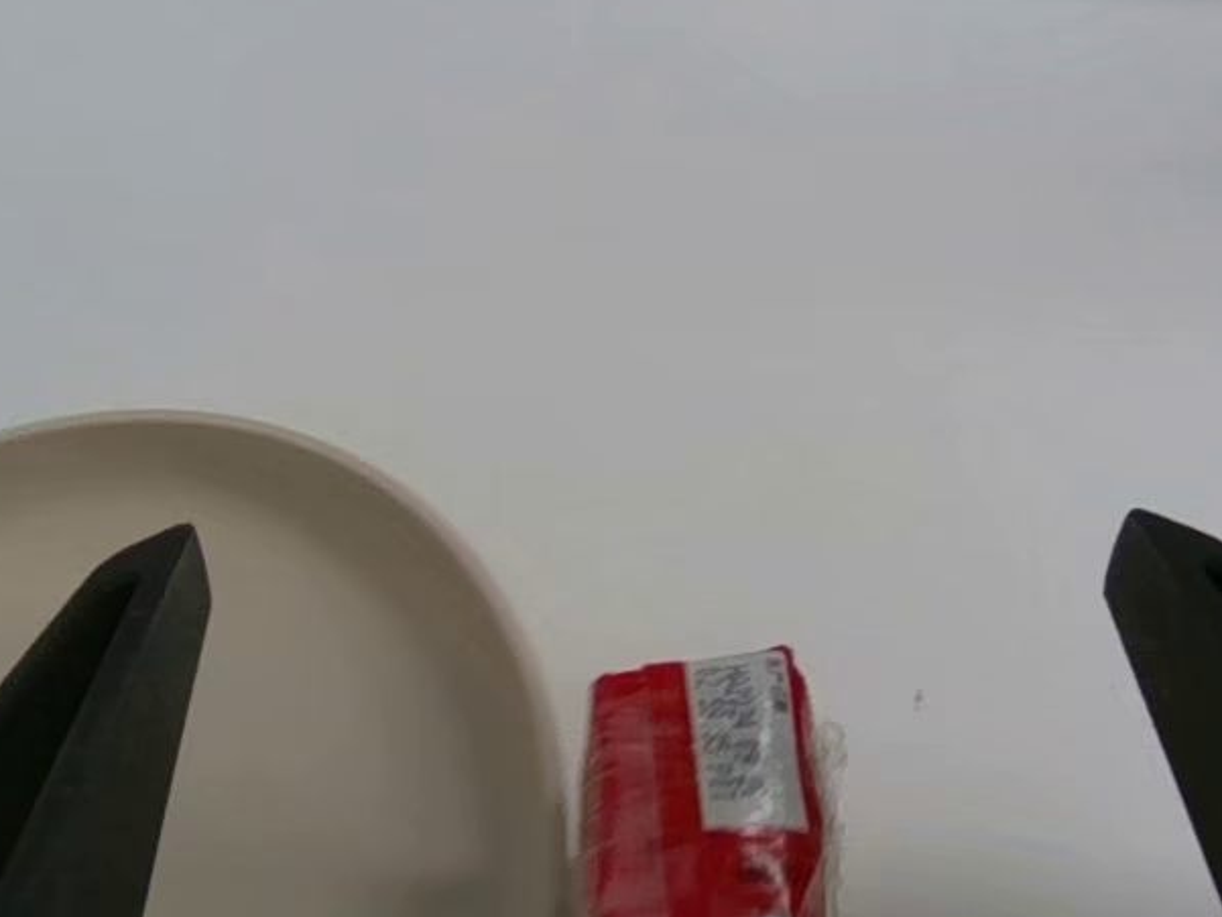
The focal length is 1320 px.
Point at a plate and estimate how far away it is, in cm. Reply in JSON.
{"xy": [350, 690], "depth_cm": 28.5}
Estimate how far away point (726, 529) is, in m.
0.294
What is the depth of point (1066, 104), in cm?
34.6
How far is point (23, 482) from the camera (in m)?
0.313
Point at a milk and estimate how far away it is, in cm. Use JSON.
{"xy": [708, 893], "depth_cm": 17.4}
